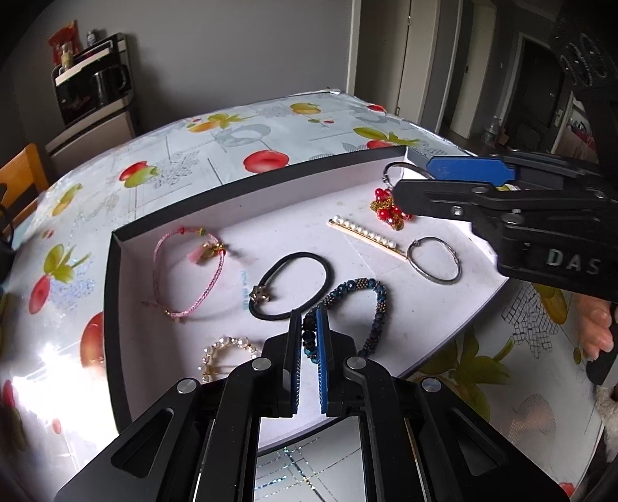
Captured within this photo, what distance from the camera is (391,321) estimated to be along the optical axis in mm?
145

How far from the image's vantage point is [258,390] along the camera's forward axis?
2.67 inches

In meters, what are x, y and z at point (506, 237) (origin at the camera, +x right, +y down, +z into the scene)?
(0.057, -0.004, 0.053)

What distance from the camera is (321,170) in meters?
0.207

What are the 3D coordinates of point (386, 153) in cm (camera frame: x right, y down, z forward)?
(7.9, -10.1, 22.7)

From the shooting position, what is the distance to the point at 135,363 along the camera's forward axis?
0.109m

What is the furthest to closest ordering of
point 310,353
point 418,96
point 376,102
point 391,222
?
point 376,102
point 418,96
point 391,222
point 310,353

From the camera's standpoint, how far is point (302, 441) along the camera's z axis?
100mm

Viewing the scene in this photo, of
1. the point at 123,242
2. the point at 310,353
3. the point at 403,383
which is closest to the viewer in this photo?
the point at 403,383

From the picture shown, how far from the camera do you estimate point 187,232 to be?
0.180 metres

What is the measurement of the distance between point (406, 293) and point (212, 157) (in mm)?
283

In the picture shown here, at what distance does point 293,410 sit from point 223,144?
34.4 centimetres

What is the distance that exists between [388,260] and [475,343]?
9.2cm

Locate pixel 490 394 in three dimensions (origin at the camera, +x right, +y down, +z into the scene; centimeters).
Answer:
(12.2, 9.5, 10.7)

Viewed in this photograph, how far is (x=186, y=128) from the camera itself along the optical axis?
0.378 meters

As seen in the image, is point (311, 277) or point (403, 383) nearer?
point (403, 383)

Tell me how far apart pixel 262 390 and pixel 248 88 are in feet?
4.671

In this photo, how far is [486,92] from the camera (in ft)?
6.422

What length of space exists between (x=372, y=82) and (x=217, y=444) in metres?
2.353

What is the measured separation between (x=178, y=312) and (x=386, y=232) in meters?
0.172

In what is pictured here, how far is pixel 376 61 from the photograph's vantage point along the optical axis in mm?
1574

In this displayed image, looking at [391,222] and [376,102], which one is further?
[376,102]

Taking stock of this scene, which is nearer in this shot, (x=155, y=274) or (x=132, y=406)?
(x=132, y=406)
